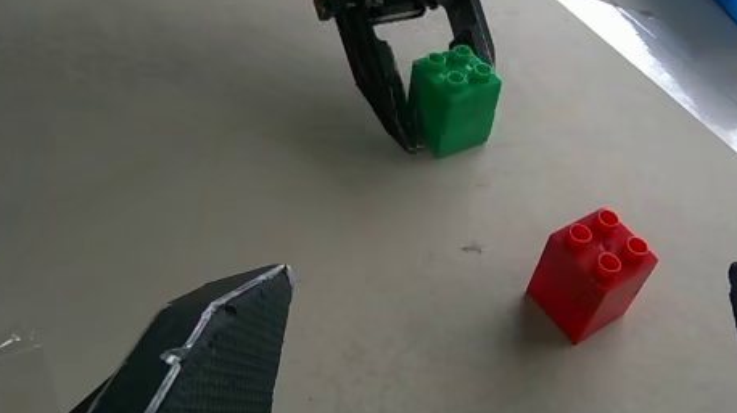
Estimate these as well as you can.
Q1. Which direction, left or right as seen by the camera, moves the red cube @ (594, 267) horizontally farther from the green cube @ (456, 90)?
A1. Right.

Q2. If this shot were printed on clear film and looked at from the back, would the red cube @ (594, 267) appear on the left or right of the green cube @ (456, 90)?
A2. Left.

